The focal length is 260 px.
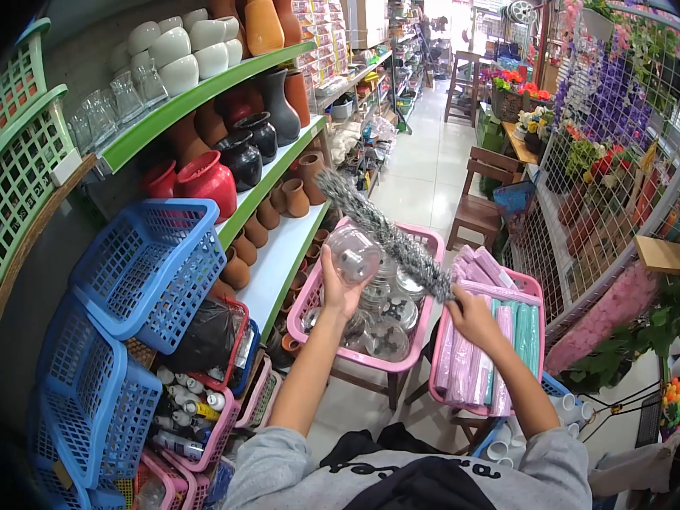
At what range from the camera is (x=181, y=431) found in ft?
1.812

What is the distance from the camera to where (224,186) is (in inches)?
22.52

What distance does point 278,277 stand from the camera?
1.011 m

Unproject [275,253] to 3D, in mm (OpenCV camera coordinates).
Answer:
(-280, -5, 1101)

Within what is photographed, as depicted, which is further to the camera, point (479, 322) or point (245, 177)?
point (245, 177)

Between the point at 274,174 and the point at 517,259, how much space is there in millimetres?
1427

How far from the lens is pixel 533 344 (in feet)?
1.771

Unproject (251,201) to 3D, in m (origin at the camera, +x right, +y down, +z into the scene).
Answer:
(-0.253, -0.151, 0.701)

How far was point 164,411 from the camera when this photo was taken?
55.7cm

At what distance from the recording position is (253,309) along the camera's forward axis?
0.919 meters

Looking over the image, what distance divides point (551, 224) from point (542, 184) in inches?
10.90

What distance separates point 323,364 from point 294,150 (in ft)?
2.430

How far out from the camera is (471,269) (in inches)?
26.41

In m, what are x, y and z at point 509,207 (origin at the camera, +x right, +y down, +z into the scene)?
(0.927, -0.262, 1.192)

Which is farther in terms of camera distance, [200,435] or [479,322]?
[200,435]

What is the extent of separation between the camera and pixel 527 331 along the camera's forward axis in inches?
21.77

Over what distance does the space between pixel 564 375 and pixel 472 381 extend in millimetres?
699

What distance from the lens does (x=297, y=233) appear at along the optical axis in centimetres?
117.7

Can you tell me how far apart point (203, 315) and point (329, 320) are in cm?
40.6

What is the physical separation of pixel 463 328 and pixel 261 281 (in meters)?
0.815
